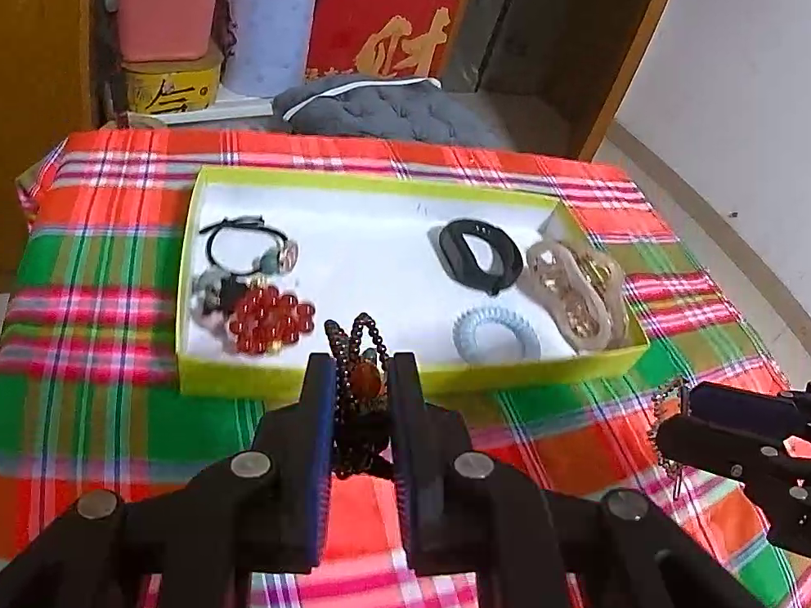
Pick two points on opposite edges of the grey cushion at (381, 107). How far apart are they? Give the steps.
Actual size ≈ 42.1 cm
Opposite edges: (274, 100), (477, 115)
Apparent size = sqrt((477 - 274)^2 + (115 - 100)^2) = 204 px
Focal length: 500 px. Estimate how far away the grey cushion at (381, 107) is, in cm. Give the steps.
Distance = focal length * actual size / apparent size = 500 * 42.1 / 204 = 103.2 cm
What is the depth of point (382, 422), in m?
0.114
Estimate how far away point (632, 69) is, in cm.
110.9
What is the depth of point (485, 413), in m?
0.258
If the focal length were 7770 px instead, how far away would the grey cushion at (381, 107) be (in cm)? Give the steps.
Distance = focal length * actual size / apparent size = 7770 * 42.1 / 204 = 1603.5 cm
